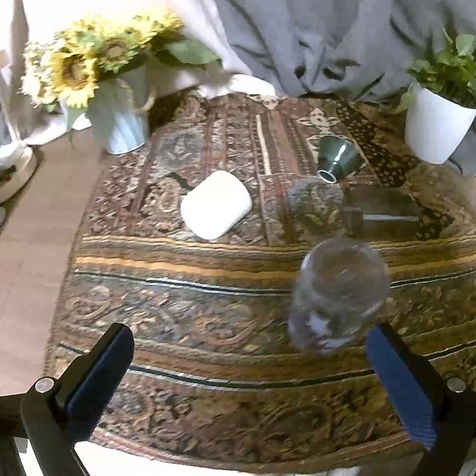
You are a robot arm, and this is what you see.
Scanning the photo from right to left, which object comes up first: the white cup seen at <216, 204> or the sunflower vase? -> the white cup
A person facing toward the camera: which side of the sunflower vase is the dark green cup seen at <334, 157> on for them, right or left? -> left
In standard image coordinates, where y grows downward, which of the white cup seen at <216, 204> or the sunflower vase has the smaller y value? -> the sunflower vase
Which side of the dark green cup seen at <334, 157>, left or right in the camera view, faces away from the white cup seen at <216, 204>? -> right
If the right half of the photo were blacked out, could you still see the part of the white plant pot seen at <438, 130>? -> no
